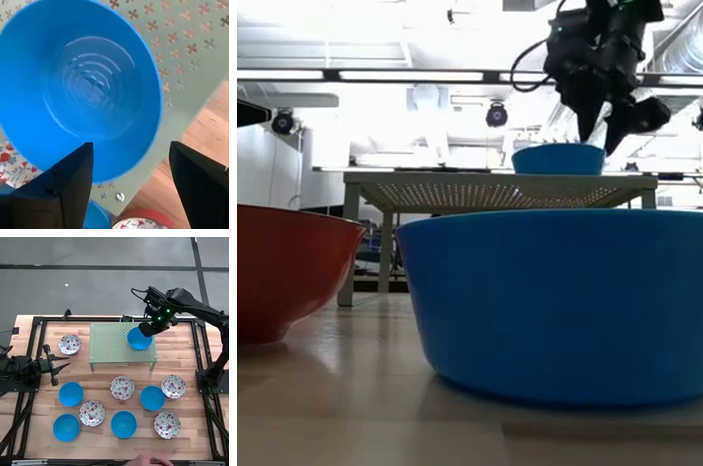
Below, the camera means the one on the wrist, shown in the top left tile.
Question: Looking at this photo, what's the depth of the blue mini bowl at (76, 89)? Roughly is fine.
Answer: around 7 inches

Question: depth check: point (137, 180) vs point (135, 203), which is farther
Answer: point (135, 203)

Question: Tell me how far it is between the blue mini bowl at (76, 89) and point (4, 112). Roughly is fine.
Answer: around 2 inches

Question: what depth is point (114, 129) at
Roughly is fine.
Answer: around 7 inches

Question: How far off is point (28, 14) from whoever took this picture? Roughly is fine.
Answer: around 5 inches

Question: Need to know if point (4, 112) is further from the camera than point (102, 200). Write 1 for yes and 0 for no.
Answer: 0

